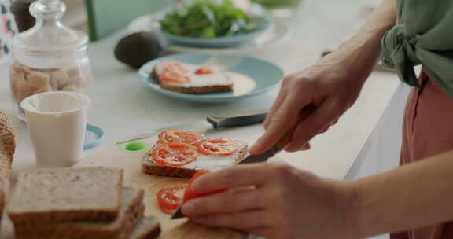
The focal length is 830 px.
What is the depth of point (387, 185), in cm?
77.6
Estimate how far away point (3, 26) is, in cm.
122.4
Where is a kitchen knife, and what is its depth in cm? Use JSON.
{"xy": [211, 123], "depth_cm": 107.2}
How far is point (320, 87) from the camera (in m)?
0.931
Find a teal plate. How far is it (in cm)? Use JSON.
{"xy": [234, 64], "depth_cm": 130.1}
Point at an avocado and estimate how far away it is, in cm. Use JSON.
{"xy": [139, 48], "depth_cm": 128.4}
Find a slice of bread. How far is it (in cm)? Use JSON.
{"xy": [66, 196], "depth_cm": 80.6}
